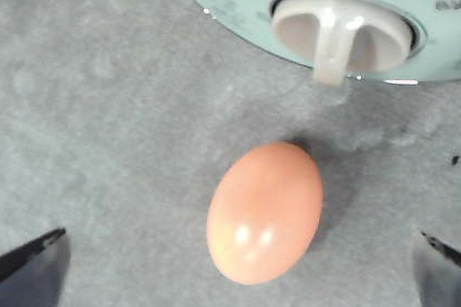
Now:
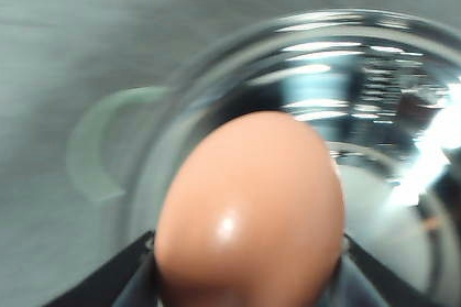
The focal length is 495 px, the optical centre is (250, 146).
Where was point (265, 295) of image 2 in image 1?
moved
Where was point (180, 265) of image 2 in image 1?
moved
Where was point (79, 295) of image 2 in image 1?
on the gripper
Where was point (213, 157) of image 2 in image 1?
moved
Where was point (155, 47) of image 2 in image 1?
out of view
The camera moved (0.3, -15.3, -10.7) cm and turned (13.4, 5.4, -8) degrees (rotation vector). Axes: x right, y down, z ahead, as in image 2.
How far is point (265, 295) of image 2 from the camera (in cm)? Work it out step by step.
Same point in image 1: it moved, so can't triangulate
Estimated depth ≈ 9.8 cm
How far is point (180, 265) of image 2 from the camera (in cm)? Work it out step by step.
Same point in image 1: it moved, so can't triangulate
Estimated depth ≈ 10.2 cm
